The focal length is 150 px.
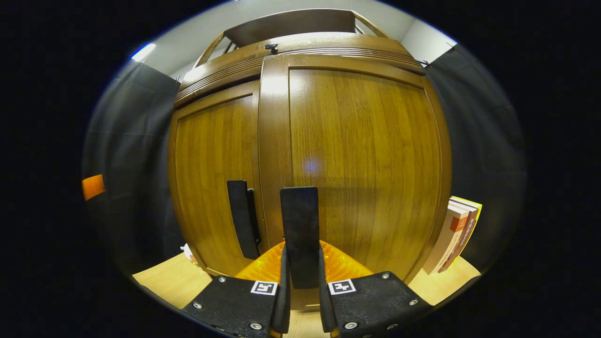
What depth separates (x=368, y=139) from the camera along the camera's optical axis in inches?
6.42

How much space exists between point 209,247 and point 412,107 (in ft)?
1.621

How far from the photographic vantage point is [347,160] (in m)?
0.167

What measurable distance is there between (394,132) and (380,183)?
7.8 centimetres

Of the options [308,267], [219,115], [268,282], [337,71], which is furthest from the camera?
[219,115]

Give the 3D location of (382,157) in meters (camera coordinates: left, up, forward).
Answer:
(-0.100, 0.021, 0.164)

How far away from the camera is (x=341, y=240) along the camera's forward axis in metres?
0.175

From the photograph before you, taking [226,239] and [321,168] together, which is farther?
[226,239]

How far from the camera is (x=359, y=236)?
17.2cm

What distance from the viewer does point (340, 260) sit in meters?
0.093

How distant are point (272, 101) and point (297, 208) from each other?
0.447 ft

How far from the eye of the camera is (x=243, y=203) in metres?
0.192

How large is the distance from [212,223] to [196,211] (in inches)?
2.05

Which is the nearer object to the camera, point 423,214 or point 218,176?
point 423,214

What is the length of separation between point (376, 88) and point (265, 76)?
0.487 ft

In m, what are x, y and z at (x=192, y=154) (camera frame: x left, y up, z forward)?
(0.222, 0.043, 0.245)

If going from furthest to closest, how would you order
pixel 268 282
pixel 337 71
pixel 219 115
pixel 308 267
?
pixel 219 115, pixel 337 71, pixel 308 267, pixel 268 282

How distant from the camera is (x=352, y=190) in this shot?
0.555 ft

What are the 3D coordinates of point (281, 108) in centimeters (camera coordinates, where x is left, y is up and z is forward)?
(2.4, 8.3, 15.6)

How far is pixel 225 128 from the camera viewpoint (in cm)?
23.2

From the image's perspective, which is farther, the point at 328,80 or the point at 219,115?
the point at 219,115

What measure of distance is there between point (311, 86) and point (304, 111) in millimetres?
43

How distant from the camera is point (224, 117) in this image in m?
0.230
